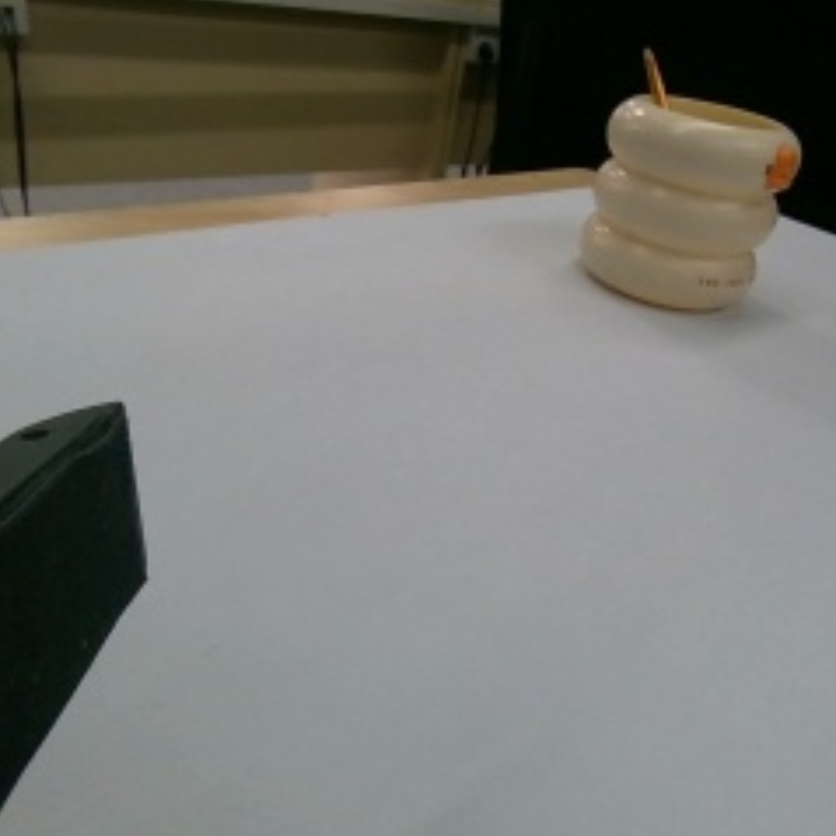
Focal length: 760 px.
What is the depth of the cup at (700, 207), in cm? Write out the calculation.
Actual size ≈ 9.7 cm
Endpoints: (597, 182), (774, 226)
Size in the image = √((774 - 597)² + (226 - 182)²) = 182 px
Distance = focal length · actual size / size in the image = 760 · 9.7 / 182 = 40.5 cm
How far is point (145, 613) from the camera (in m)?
0.19
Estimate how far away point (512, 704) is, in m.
0.19
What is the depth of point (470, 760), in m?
0.17
